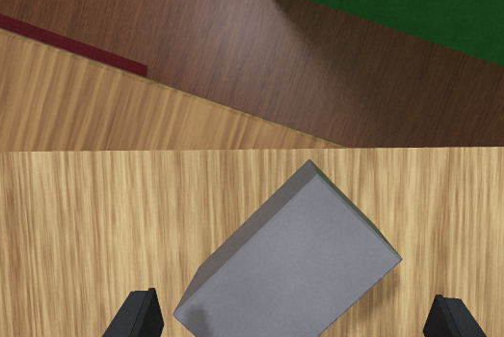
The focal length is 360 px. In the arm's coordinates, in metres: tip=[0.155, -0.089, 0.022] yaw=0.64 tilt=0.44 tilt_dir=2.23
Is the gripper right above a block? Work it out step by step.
Block: pixel (284, 276)
Going straight down, the gripper lands at: (291, 275)
Offset right in the image ≈ -0.003 m
Offset up in the image ≈ 0.000 m
Image right, in the arm's axes = (cos(yaw), sin(yaw)) = (cos(0.64), sin(0.64)) = (0.802, 0.597)
Image up, in the arm's axes = (-sin(yaw), cos(yaw)) = (-0.597, 0.802)
Move = offset right × image right + offset up × image up = -0.003 × (0.802, 0.597) + 0.000 × (-0.597, 0.802) = (-0.002, -0.002) m
Target = tip + move = (0.155, -0.089) + (-0.002, -0.002) = (0.153, -0.091) m
Distance to move = √((-0.002)² + (-0.002)²) = 0.003 m
Lined up (within 0.02 m)? 0.003 < 0.02, so yes
